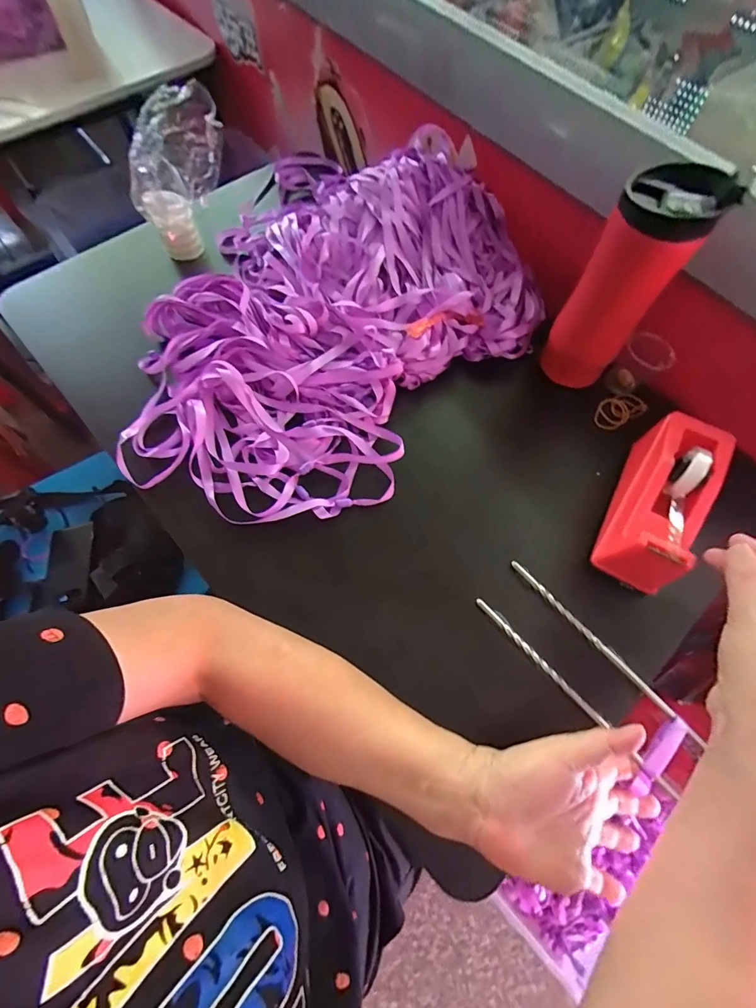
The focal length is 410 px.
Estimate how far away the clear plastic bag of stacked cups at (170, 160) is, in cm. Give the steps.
Endpoints: (199, 82), (166, 250)
Real size ≈ 19.3 cm
Size in the image = √((199 − 166)² + (250 − 82)²) = 171 px
Depth = focal length × real size ÷ size in the image = 410 × 19.3 ÷ 171 = 46.3 cm
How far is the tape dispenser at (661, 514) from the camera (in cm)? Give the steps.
Endpoints: (697, 419), (631, 588)
Real size ≈ 16.4 cm
Size in the image = √((697 − 631)² + (588 − 419)²) = 181 px
Depth = focal length × real size ÷ size in the image = 410 × 16.4 ÷ 181 = 37.1 cm
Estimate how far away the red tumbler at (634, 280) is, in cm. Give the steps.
Endpoints: (713, 166), (544, 373)
Real size ≈ 24.8 cm
Size in the image = √((713 − 544)² + (373 − 166)²) = 267 px
Depth = focal length × real size ÷ size in the image = 410 × 24.8 ÷ 267 = 38.1 cm
